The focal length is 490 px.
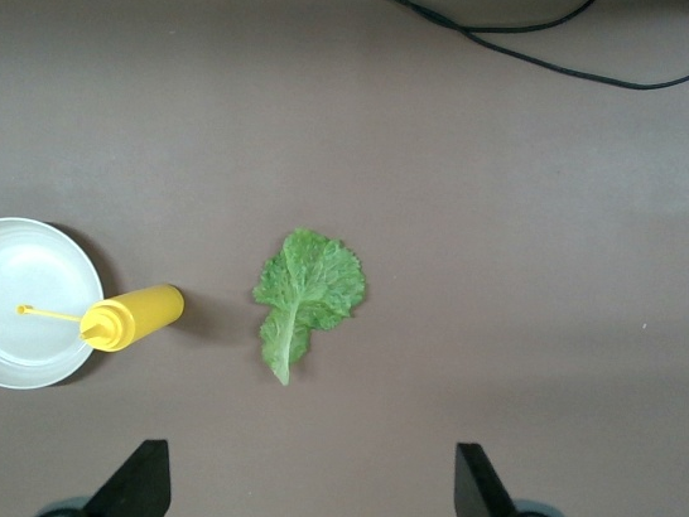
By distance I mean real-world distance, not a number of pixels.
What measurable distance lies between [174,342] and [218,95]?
29.3cm

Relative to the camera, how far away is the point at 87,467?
0.588 metres

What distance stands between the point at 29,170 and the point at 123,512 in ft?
1.899

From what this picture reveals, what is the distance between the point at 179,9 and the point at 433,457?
23.60 inches

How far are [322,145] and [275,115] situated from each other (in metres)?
0.064

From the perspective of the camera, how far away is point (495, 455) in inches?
22.62

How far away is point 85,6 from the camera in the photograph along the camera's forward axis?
56.5 cm

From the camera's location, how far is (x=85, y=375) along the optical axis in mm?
583

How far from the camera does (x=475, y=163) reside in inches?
22.15

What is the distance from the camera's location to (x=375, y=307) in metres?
0.572

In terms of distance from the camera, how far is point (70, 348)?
571 mm

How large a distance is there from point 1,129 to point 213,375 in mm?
379

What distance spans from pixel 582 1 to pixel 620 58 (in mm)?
77

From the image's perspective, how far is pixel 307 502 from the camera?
1.915ft

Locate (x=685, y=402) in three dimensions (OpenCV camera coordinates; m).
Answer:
(0.407, 0.172, 0.567)

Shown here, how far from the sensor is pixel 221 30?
0.563 metres

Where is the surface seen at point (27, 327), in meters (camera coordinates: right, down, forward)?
(-0.377, 0.082, 0.576)

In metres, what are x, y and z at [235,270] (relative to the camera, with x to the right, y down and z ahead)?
(-0.128, 0.014, 0.574)
